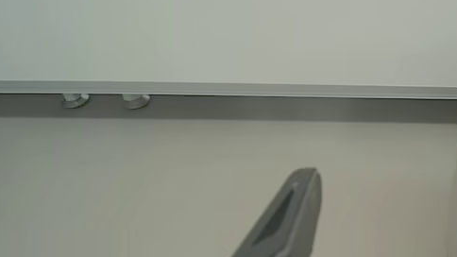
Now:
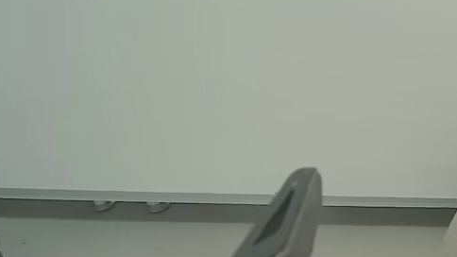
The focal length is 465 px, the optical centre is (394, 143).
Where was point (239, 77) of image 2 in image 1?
out of view
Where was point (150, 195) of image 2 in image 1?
[121, 85]
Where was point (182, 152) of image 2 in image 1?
[150, 30]
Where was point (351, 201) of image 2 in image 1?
[355, 91]
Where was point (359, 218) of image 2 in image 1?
[365, 113]
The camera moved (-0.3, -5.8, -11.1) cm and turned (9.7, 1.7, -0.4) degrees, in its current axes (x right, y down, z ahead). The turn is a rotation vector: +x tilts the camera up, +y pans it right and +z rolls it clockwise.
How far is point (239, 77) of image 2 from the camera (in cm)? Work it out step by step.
Match in image 1: out of view, so can't triangulate
Estimated depth ≈ 62.4 cm
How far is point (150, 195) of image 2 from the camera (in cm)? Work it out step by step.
Match in image 1: (121, 85)
Lens distortion: small
Corrected for the turn = (121, 85) rotated by (-9.7, -1.7, 0.4) degrees = (104, 162)
Shift in x = 104 − 150 = -46 px
Pixels from centre = 104 − 394 = -290 px
Depth = (focal length × move right − pixels from centre × move ahead) ÷ shift = (465 × (-0.3) − (-290) × (-11.1)) ÷ (-46) = (-139.5 − 3219) ÷ (-46) = -3358.5 ÷ (-46) = 73.0 cm
